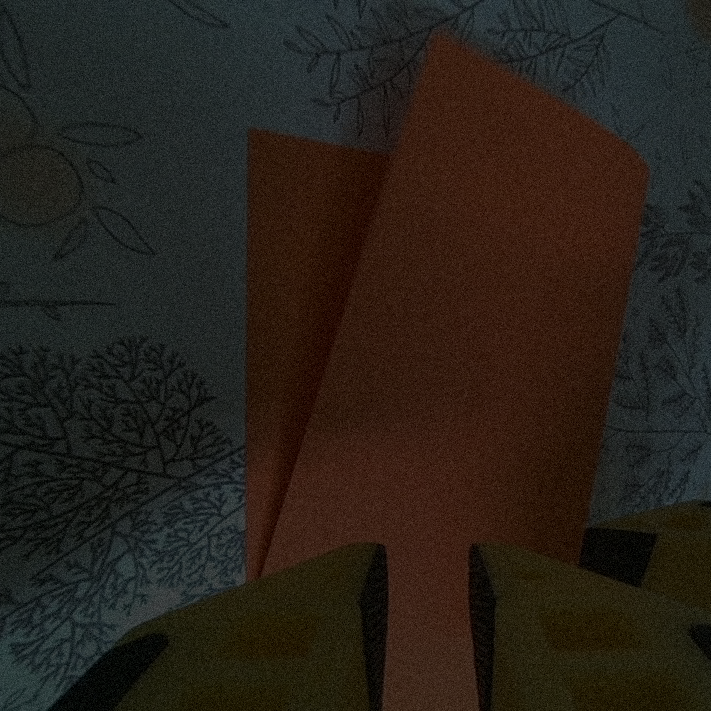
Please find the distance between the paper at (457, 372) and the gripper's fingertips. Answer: 5.2 cm.
